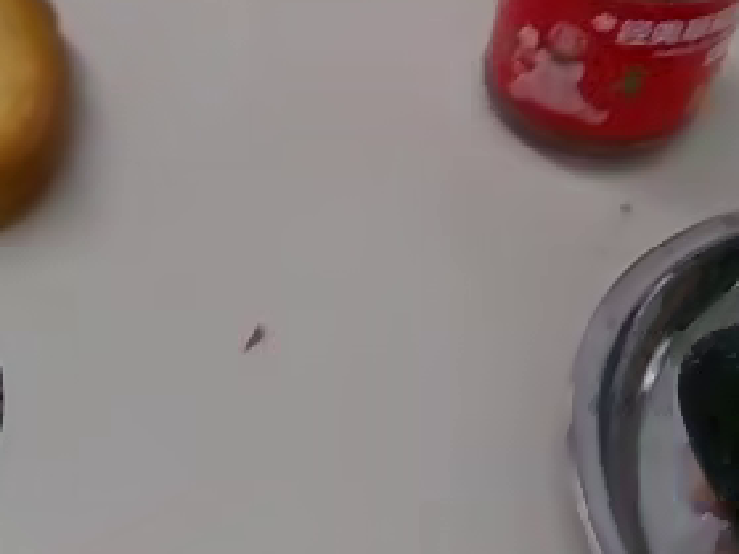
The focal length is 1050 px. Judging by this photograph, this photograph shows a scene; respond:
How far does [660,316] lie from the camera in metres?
0.233

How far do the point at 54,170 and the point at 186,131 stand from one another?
37mm

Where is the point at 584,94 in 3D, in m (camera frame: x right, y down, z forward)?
(0.051, -0.044, 0.264)

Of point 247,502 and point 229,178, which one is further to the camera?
point 229,178

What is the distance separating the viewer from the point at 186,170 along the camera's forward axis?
0.266 m

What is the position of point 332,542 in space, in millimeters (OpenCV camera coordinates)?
(-8, 53, 208)

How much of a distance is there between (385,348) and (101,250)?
7.1cm

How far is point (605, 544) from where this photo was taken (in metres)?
0.195

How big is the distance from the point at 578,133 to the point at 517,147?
1.7cm

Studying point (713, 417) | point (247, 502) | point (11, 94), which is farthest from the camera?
point (11, 94)

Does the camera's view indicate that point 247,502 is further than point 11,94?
No

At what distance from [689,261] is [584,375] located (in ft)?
0.133

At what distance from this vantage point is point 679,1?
9.51 inches

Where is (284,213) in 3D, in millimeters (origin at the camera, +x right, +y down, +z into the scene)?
(-21, -15, 260)

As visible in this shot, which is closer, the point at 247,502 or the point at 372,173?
the point at 247,502

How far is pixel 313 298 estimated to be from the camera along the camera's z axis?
0.804ft

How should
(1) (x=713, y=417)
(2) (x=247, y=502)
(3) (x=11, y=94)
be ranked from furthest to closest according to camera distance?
1. (3) (x=11, y=94)
2. (2) (x=247, y=502)
3. (1) (x=713, y=417)

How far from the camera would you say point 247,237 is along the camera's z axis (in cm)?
25.4

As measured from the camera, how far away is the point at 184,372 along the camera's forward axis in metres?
0.228

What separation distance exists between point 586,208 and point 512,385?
5.9cm

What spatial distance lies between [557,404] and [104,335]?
101 mm

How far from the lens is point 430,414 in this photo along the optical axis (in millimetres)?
229

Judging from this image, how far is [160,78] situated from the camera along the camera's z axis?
0.941ft
